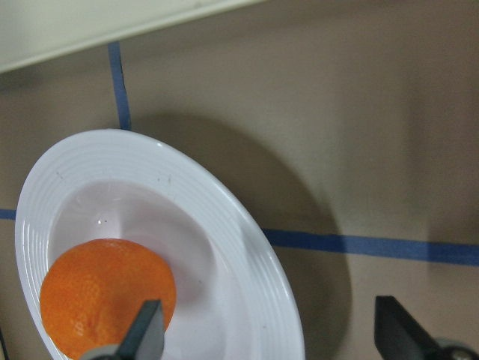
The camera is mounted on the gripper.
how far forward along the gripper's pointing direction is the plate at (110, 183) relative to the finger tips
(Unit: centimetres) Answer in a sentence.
Along the gripper's pointing direction, the plate at (110, 183) lies ahead of the fingertips by 5.5 centimetres.
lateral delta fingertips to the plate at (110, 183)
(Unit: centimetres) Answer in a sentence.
The left/right displacement of the plate at (110, 183) relative to the tool tip is 9.1 centimetres to the left.
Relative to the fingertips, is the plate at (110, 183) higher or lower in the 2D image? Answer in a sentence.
The plate at (110, 183) is higher in the 2D image.
